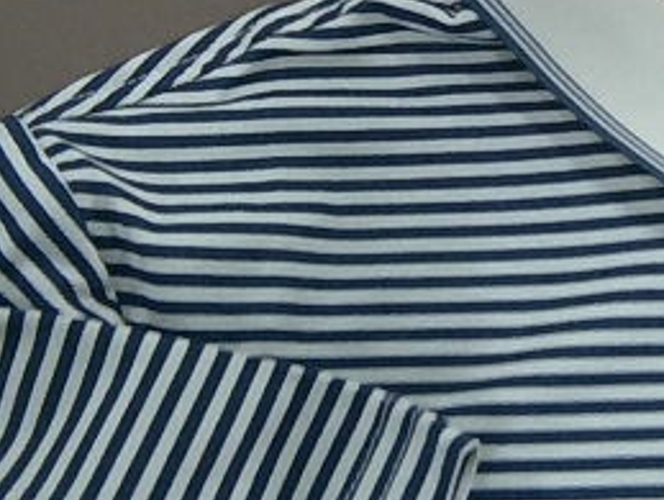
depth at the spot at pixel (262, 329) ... 27.7 centimetres
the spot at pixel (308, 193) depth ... 28.5 centimetres
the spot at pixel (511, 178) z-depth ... 28.2 centimetres
